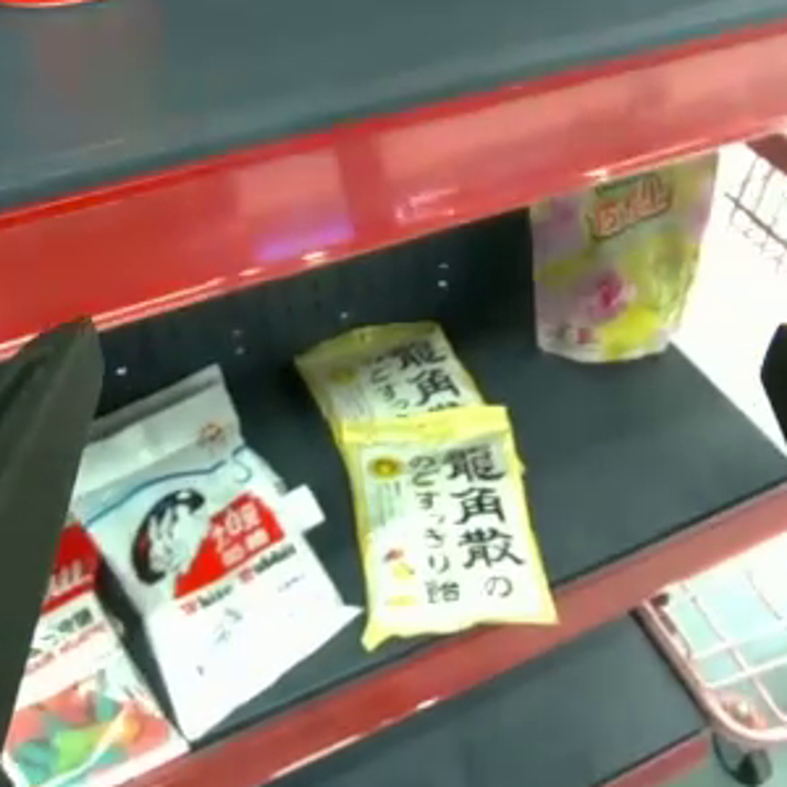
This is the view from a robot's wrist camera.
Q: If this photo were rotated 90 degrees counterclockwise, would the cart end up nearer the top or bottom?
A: top
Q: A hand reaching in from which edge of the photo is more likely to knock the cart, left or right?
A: right
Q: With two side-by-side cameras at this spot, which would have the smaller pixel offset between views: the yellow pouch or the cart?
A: the cart
